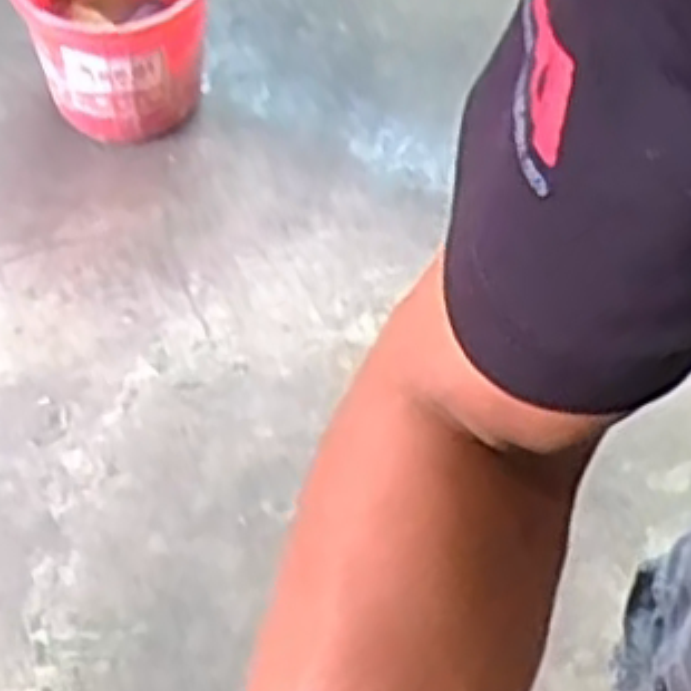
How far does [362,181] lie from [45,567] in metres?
0.627

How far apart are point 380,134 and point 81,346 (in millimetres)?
474

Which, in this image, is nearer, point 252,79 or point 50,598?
point 50,598

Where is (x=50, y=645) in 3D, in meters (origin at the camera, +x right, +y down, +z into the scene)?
(-0.299, 0.303, 1.300)

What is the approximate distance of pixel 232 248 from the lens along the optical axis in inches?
61.57

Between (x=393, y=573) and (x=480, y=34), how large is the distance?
164.6 centimetres

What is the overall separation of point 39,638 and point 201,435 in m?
0.282

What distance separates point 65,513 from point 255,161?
52.6cm

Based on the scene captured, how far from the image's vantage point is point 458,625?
13.33 inches

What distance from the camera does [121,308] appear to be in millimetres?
1518

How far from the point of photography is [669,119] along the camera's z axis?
0.270 meters

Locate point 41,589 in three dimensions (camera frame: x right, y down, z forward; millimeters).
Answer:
(-315, 252, 1332)

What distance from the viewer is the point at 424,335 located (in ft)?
1.158

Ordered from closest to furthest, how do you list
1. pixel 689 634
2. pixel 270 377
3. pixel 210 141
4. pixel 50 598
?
1. pixel 689 634
2. pixel 50 598
3. pixel 270 377
4. pixel 210 141

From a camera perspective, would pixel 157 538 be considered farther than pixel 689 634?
Yes

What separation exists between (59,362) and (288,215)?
0.343 meters

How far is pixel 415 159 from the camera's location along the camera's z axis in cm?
157.9

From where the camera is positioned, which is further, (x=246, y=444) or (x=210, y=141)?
(x=210, y=141)

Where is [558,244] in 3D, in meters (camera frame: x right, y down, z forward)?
(0.049, -0.023, 0.299)

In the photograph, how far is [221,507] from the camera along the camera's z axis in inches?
55.25

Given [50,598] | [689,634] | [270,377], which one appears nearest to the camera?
[689,634]

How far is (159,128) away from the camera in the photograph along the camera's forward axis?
1.607 m

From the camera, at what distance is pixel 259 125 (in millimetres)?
1685
